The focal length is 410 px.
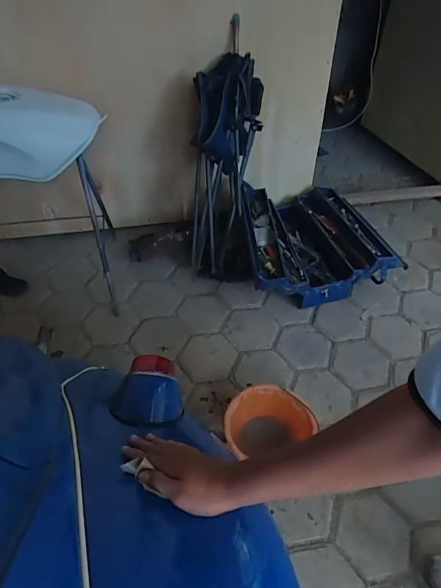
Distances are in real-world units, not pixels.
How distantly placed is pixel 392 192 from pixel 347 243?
0.651 m

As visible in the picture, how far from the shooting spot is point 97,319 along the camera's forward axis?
5.172ft

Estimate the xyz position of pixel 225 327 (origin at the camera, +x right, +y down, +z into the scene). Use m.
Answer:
(0.019, 0.124, 1.549)

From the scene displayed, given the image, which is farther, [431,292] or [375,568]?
[431,292]

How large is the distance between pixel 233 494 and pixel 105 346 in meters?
1.110

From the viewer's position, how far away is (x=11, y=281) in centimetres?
176.0

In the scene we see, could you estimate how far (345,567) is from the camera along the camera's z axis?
1.037 m

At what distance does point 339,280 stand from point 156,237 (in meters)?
0.748

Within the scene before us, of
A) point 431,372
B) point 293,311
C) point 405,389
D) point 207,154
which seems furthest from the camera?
point 293,311

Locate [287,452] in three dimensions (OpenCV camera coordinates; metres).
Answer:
(0.071, 0.169, 0.439)

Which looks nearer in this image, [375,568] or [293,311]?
[375,568]

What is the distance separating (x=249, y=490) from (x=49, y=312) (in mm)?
1448

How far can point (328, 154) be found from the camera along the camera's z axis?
7.573ft

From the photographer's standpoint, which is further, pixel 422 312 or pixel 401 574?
pixel 422 312

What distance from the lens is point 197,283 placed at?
169.0 centimetres

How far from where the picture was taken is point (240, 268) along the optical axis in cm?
197.3

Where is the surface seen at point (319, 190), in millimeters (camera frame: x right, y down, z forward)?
(453, -472, 1884)

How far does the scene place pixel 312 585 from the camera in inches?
39.68

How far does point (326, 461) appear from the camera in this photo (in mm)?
408

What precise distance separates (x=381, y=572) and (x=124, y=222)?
1.606m

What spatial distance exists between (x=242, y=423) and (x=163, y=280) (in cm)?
74.4

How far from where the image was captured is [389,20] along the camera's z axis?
7.497 feet

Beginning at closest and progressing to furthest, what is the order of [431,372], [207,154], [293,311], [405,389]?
1. [431,372]
2. [405,389]
3. [207,154]
4. [293,311]
